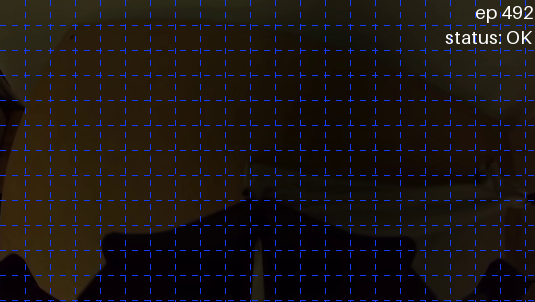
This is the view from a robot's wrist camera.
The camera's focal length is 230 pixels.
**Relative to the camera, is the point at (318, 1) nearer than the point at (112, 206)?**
no

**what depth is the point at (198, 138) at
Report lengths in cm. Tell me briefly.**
19.4 centimetres or so.

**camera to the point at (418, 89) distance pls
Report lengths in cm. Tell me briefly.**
Somewhere near 31.0 centimetres.

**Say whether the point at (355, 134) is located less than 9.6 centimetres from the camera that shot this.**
no

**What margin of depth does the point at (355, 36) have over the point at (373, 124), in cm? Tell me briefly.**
by 5.3 centimetres

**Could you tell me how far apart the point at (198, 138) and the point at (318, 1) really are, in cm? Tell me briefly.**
Around 23.5 centimetres.

